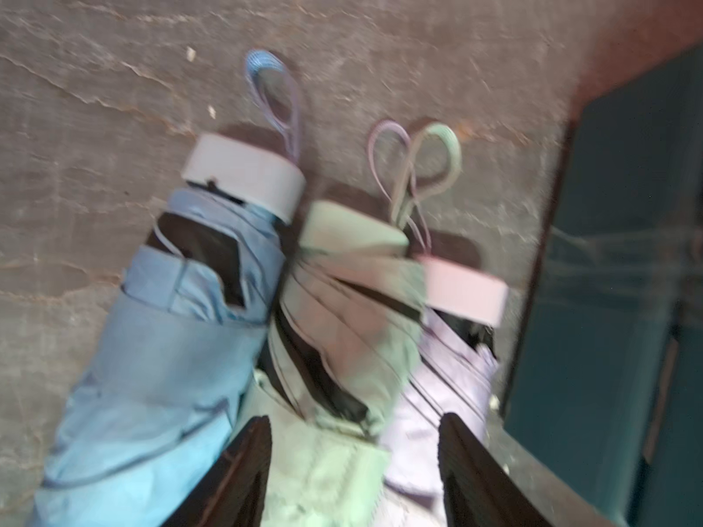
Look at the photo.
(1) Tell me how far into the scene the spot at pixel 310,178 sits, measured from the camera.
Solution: Somewhere near 16.8 cm.
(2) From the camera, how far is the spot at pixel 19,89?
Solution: About 14.3 cm.
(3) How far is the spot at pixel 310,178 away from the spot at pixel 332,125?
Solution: Straight line: 3.1 cm.
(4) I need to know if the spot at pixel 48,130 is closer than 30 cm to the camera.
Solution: Yes
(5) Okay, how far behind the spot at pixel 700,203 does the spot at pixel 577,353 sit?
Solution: The spot at pixel 577,353 is 3.4 cm farther back.
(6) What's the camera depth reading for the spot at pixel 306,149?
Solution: Estimated at 16.8 cm.
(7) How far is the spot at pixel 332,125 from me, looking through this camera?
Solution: Estimated at 17.0 cm.
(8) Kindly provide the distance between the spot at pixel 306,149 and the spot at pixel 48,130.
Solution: Roughly 12.5 cm.
